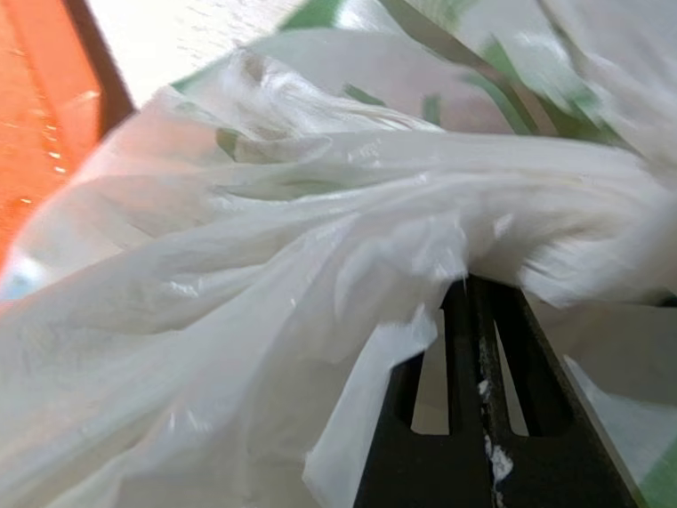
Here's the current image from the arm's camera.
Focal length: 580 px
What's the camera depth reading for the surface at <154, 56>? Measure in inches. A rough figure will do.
14 inches
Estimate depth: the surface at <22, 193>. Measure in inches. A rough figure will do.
13 inches
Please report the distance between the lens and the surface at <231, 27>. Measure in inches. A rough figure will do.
14 inches
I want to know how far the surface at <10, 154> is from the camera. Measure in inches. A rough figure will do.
13 inches
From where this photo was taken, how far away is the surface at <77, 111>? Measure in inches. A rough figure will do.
13 inches
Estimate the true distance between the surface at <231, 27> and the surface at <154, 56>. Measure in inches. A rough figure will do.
2 inches
